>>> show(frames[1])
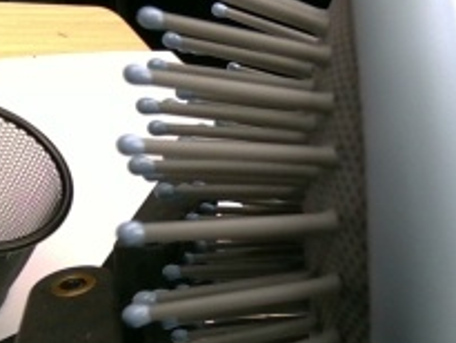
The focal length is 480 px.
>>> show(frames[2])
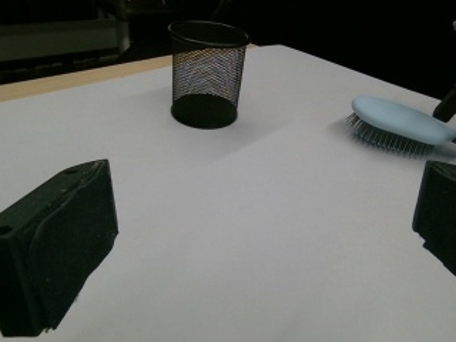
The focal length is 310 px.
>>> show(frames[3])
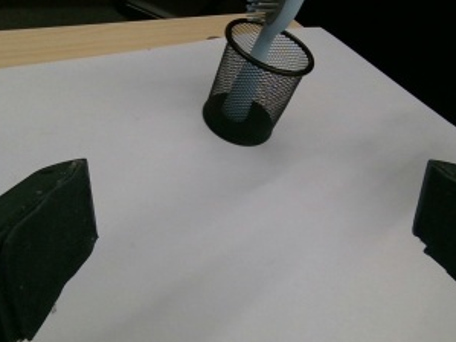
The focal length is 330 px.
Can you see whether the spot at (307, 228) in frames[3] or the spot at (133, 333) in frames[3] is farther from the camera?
the spot at (307, 228) in frames[3]

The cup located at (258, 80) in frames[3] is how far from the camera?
295mm

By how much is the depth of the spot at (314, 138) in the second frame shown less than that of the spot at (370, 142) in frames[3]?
66mm

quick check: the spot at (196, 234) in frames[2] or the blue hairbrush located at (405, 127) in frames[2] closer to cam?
the spot at (196, 234) in frames[2]

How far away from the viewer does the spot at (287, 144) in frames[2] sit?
355mm

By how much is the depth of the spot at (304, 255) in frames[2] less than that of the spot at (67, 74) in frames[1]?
246mm

